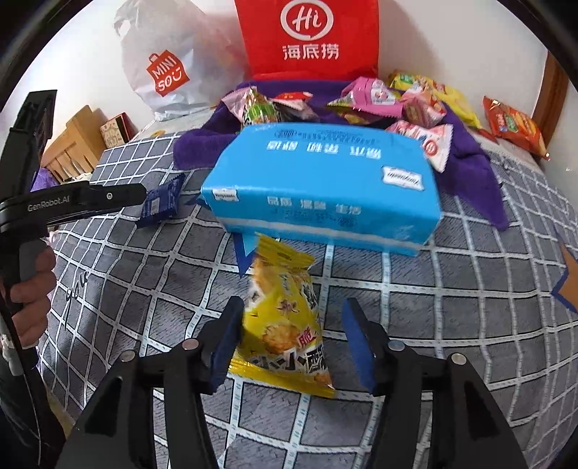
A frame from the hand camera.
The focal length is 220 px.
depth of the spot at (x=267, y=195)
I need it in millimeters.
131 millimetres
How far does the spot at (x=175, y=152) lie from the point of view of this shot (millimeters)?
232 millimetres
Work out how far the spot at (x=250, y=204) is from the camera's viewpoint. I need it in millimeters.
141 millimetres
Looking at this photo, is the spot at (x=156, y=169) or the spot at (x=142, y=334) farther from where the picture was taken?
The spot at (x=156, y=169)
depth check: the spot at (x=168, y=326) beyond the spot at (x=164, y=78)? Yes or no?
No
